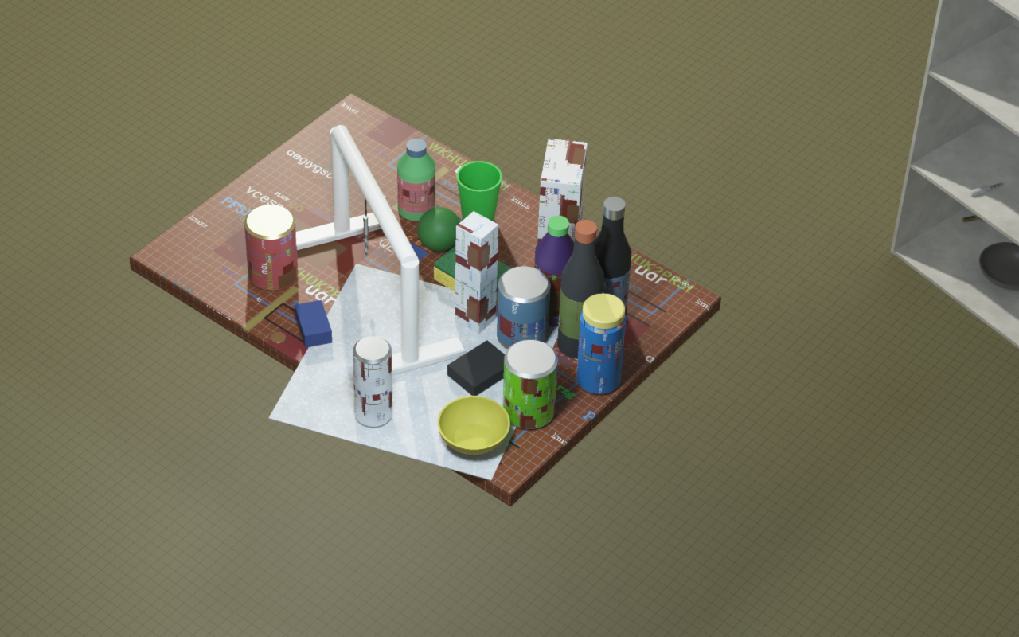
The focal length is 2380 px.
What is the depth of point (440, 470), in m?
4.419
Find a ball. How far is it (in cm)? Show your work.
Position in the image: (438, 228)
Endpoints: (433, 250), (441, 207)
Apparent span = √((441 − 433)² + (250 − 207)²) = 44 px
Physical span ≈ 6.5 cm
Depth = focal length × physical span ÷ apparent span = 2380 × 6.5 ÷ 44 = 351.6 cm
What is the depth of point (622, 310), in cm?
328.9
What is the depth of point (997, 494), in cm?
441.5
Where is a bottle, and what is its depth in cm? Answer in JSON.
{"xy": [415, 181], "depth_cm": 356.7}
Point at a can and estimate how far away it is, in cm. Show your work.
Position in the image: (530, 384)
Endpoints: (528, 428), (531, 340)
Apparent span = √((531 − 528)² + (428 − 340)²) = 88 px
Physical span ≈ 12.6 cm
Depth = focal length × physical span ÷ apparent span = 2380 × 12.6 ÷ 88 = 340.8 cm
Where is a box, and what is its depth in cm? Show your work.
Position in the image: (476, 271)
Endpoints: (455, 272), (496, 273)
Apparent span = √((496 − 455)² + (273 − 272)²) = 41 px
Physical span ≈ 5.8 cm
Depth = focal length × physical span ÷ apparent span = 2380 × 5.8 ÷ 41 = 336.7 cm
